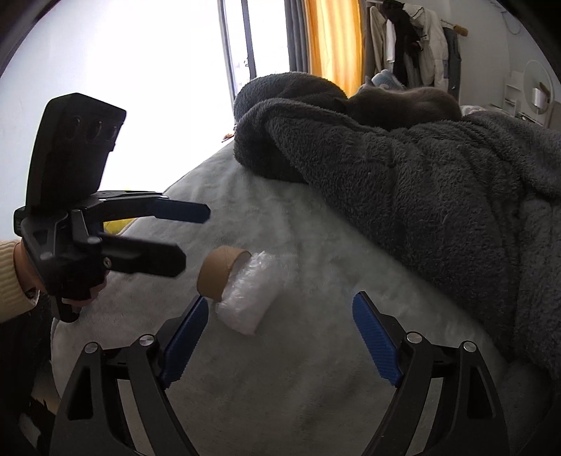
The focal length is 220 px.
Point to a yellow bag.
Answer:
[117, 225]

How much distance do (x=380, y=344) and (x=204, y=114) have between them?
2.063 meters

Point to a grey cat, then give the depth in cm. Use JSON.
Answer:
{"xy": [403, 105], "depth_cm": 26.2}

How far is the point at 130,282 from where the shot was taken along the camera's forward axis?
182 mm

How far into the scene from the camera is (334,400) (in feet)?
0.354

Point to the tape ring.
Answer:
(219,272)

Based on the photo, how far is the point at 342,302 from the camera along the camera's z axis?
0.558ft

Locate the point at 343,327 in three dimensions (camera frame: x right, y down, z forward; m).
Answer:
(0.049, 0.070, 0.151)

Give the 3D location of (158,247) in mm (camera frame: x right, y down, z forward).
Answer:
(-57, 5, 90)

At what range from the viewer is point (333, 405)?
0.346 ft

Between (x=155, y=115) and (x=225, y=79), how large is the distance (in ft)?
3.630

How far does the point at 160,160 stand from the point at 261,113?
1359 mm

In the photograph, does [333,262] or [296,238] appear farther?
[296,238]

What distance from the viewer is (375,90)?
28.6cm

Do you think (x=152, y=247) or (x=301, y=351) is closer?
(x=152, y=247)

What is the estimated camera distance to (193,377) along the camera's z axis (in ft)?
0.393

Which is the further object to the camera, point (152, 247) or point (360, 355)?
point (360, 355)

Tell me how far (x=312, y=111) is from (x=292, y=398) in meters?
0.297

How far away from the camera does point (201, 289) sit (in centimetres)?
14.6

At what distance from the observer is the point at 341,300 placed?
17.1 centimetres
